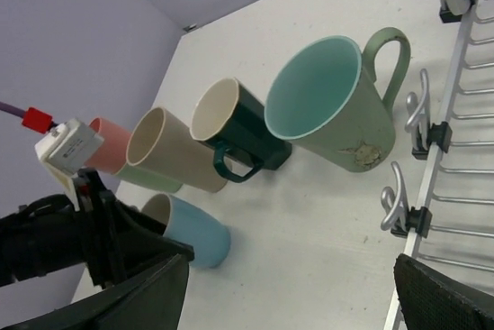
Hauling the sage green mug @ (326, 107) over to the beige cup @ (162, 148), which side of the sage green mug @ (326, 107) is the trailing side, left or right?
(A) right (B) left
A
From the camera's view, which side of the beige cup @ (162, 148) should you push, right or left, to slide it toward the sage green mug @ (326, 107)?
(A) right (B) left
B
